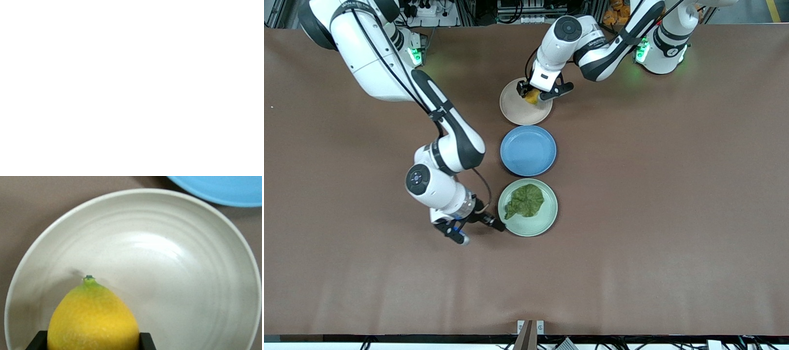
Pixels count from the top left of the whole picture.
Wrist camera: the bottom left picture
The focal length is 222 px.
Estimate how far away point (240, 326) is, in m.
0.18
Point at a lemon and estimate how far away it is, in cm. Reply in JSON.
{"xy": [93, 342], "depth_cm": 12.3}
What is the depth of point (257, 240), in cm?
18.8
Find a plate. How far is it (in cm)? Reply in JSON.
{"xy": [175, 274], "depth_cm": 18.5}
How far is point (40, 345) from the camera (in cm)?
13.7
